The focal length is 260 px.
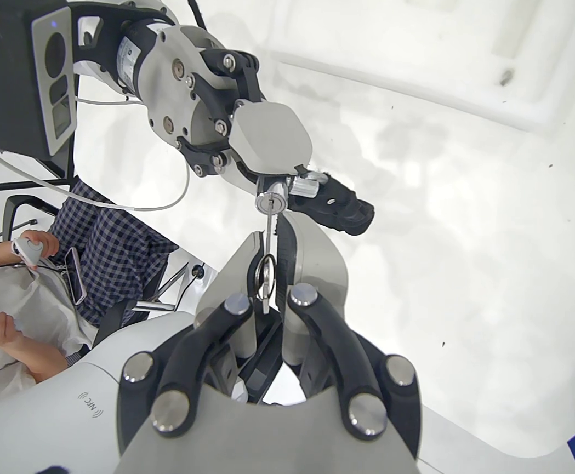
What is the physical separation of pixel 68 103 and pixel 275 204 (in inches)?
4.81

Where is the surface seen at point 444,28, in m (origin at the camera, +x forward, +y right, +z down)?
(0.246, 0.157, -0.207)

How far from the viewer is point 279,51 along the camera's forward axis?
0.305m

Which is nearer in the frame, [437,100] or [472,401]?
[437,100]

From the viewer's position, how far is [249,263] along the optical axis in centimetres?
10.7

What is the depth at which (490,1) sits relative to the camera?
226 mm

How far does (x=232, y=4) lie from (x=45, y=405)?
1.860 ft

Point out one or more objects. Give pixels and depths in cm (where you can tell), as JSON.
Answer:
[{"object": "keyhole", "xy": [271, 205], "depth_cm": 15.0}, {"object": "key ring", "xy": [267, 271]}]

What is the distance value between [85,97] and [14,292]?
1.698ft

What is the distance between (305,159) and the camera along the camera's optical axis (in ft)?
0.533

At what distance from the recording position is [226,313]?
8.3 cm

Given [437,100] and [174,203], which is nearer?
[437,100]

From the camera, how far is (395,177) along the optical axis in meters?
0.327

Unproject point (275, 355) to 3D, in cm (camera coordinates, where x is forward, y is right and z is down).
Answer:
(84.3, -4.1, 38.1)

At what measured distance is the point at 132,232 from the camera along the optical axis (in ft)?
2.022

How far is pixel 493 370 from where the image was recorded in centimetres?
33.6

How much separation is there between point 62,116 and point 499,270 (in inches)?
16.68

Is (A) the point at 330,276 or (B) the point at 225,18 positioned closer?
(A) the point at 330,276
